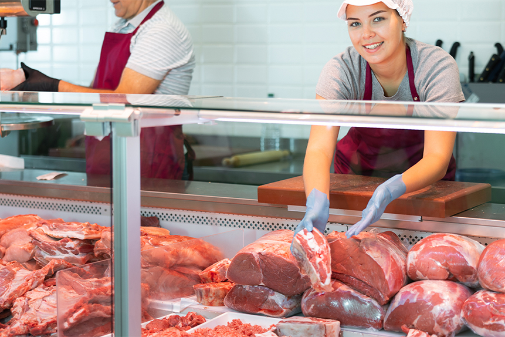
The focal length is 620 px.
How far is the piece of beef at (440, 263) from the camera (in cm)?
146.6
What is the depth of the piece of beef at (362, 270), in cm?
148.8
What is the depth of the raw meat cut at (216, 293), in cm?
160.3
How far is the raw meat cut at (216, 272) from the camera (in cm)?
167.9
